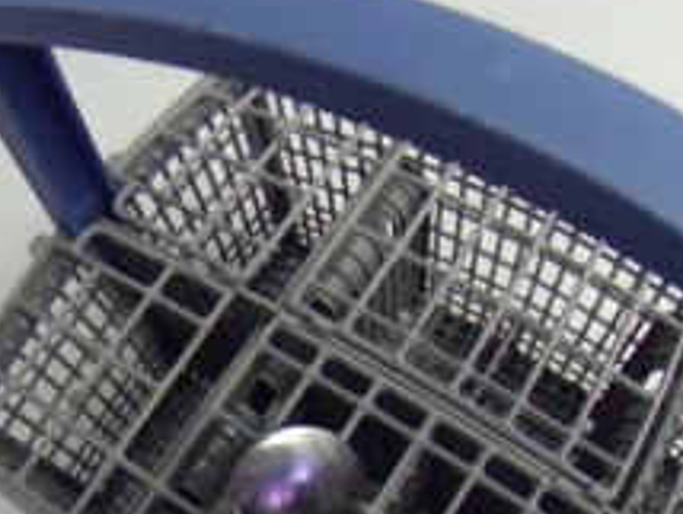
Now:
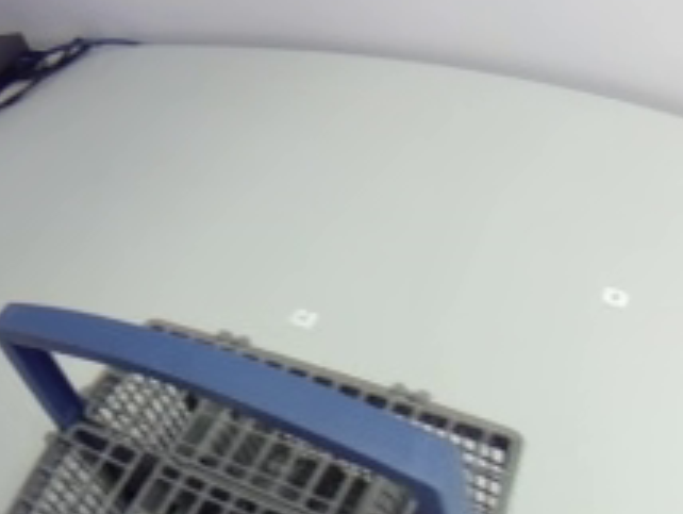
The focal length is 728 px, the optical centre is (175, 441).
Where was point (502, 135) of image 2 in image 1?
out of view
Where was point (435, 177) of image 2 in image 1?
out of view
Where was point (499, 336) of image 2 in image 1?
out of view
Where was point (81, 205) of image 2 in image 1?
out of view
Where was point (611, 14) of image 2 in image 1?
out of view
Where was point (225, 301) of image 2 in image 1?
hidden
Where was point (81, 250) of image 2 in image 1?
out of view
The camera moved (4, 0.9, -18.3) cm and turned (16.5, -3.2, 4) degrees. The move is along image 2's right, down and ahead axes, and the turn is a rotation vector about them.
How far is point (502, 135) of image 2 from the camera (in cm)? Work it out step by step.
In image 1: out of view, so can't triangulate
Depth by eye ~ 56.9 cm
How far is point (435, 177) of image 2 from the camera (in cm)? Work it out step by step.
In image 1: out of view, so can't triangulate
Depth by eye ~ 56.8 cm
